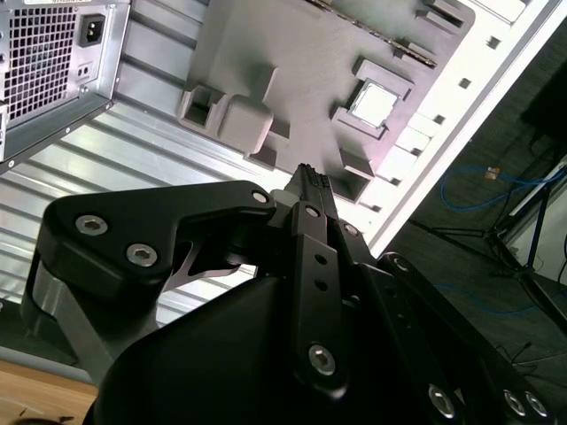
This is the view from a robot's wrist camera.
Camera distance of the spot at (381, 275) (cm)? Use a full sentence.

The camera is separated from the spot at (381, 275) by 10.1 centimetres.

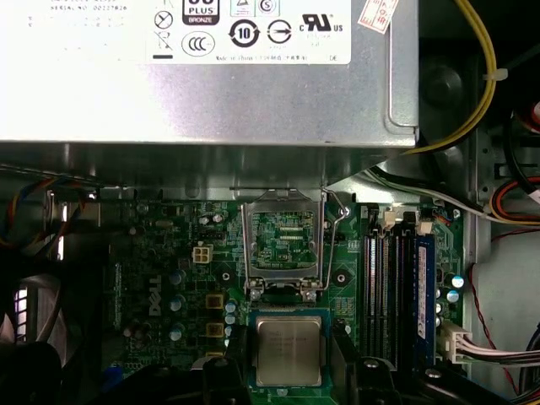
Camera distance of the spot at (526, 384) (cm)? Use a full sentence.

The camera is separated from the spot at (526, 384) by 17.5 centimetres.

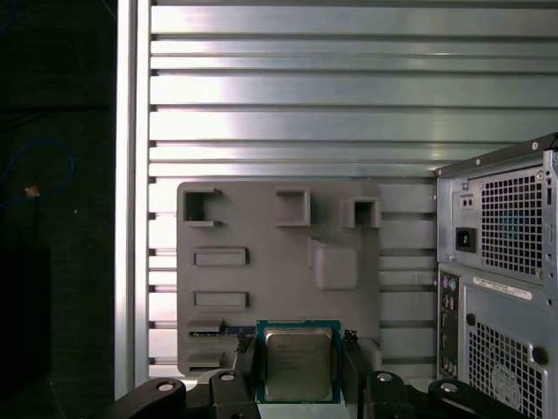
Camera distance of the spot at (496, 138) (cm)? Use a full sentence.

The camera is separated from the spot at (496, 138) by 38.8 centimetres.

